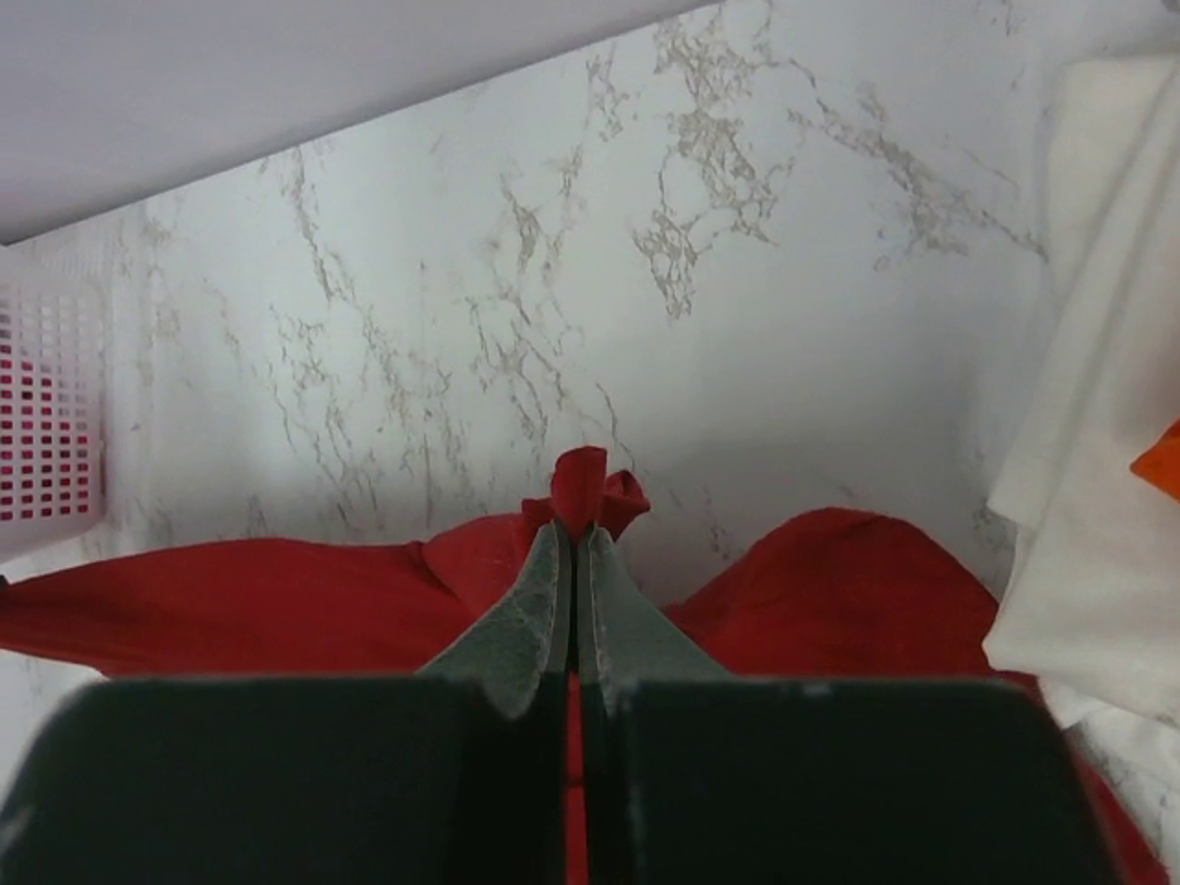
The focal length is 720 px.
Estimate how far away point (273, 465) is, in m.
0.463
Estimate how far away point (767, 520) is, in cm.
30.5
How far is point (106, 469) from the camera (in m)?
0.563
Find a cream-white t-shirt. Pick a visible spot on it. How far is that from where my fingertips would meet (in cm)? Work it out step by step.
Where the fingertips would meet: at (577, 545), depth ≈ 14.9 cm
Cream-white t-shirt: at (1107, 369), depth ≈ 19.3 cm
Forward = object depth − fingertip depth = 19.3 − 14.9 = 4.4 cm
Right of the fingertips ≈ 14.3 cm
Down from the fingertips ≈ -4.1 cm
Distance = √(forward² + right² + down²) = √(4.4² + 14.3² + (-4.1)²) = 15.5 cm
